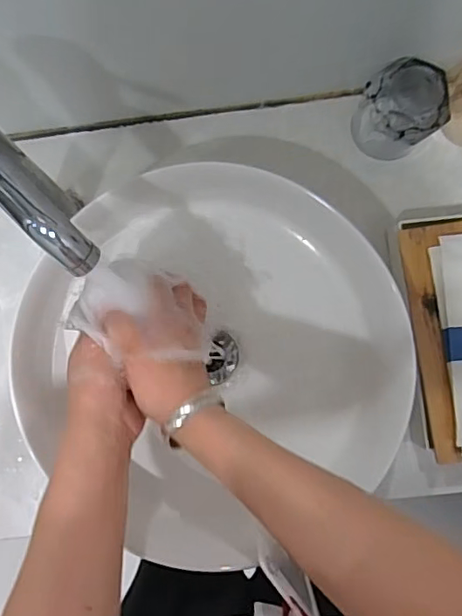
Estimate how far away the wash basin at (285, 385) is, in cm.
51.8
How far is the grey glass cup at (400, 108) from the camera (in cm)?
54.4
